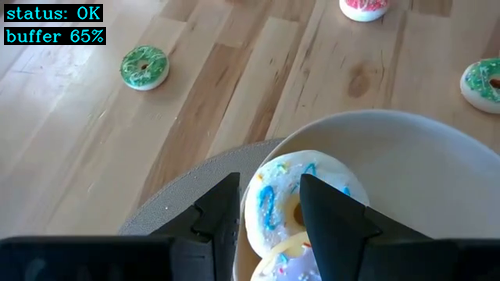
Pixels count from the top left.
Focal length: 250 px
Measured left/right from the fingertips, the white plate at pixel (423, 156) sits 11.9 cm to the right.
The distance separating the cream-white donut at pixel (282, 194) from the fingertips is 5.0 cm.
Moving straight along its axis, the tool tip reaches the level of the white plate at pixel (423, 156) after 7.8 cm.
